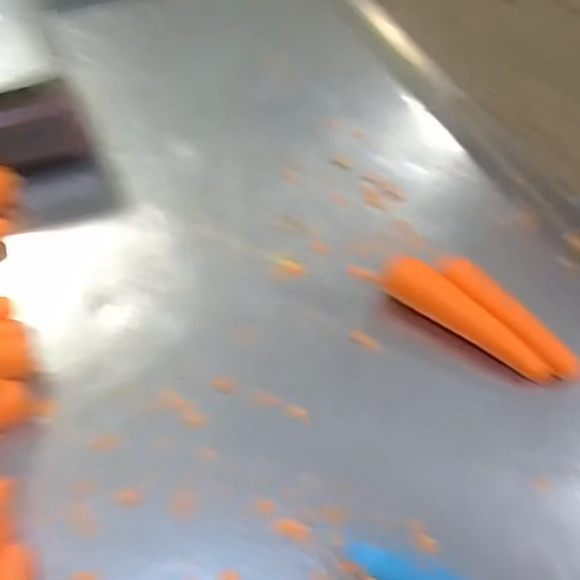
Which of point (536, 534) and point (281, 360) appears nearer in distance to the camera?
point (536, 534)

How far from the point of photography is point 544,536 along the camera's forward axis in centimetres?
56.2

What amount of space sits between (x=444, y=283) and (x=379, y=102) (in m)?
0.330

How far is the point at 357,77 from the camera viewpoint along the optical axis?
909 millimetres

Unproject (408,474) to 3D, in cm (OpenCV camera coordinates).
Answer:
(11.2, 17.3, 58.7)

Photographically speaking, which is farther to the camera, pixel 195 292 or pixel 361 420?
pixel 195 292

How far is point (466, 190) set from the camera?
2.659 feet

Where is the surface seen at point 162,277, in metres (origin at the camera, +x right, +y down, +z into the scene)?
(-0.144, -0.014, 0.706)

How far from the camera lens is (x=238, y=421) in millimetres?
607

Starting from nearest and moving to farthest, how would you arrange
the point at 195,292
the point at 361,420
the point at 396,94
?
the point at 361,420, the point at 195,292, the point at 396,94

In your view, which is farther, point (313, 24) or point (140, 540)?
point (313, 24)

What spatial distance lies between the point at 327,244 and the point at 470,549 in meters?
0.357

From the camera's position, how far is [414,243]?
0.738 m

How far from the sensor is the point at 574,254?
752 mm

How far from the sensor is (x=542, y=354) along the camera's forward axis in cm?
65.3

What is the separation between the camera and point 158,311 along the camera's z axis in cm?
68.4

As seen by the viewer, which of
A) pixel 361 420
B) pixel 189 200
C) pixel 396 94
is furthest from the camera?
pixel 396 94

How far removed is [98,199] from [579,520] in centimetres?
62.1

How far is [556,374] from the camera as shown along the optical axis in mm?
649

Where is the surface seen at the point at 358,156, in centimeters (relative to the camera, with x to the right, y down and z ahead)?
(8.8, -17.3, 82.5)

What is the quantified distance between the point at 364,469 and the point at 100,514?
0.243 meters

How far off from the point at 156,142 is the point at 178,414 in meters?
0.370

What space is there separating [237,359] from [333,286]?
135mm
